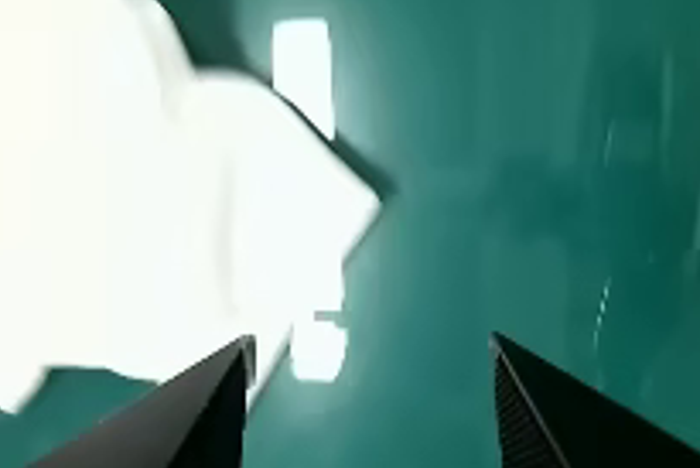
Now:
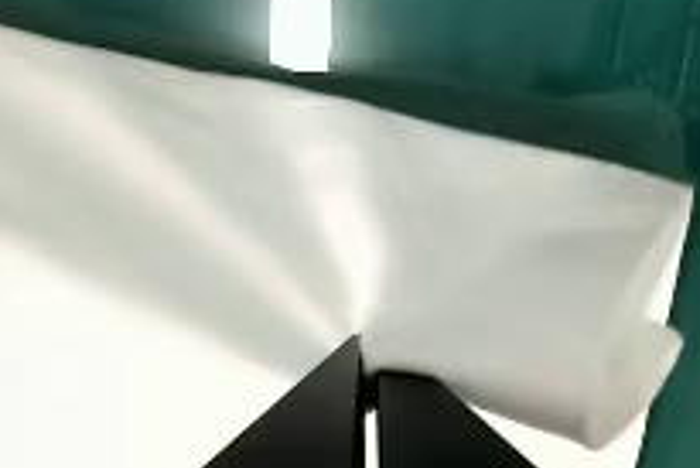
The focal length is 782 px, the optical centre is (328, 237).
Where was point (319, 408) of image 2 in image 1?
on the gripper
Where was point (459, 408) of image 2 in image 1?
on the gripper
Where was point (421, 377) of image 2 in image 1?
on the gripper
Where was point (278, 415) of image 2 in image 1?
on the gripper
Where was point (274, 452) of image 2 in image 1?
on the gripper
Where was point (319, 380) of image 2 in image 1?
on the gripper
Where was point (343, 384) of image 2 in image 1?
on the gripper
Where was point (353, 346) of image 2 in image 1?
on the gripper
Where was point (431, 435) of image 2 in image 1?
on the gripper
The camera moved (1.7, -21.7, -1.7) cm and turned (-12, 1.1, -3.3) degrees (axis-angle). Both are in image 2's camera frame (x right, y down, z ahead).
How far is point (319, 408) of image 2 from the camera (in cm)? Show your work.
Same point in image 1: it moves with the camera, so can't triangulate
Estimated depth ~ 12.8 cm
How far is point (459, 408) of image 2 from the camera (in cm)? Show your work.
Same point in image 1: it moves with the camera, so can't triangulate
Estimated depth ~ 12.7 cm
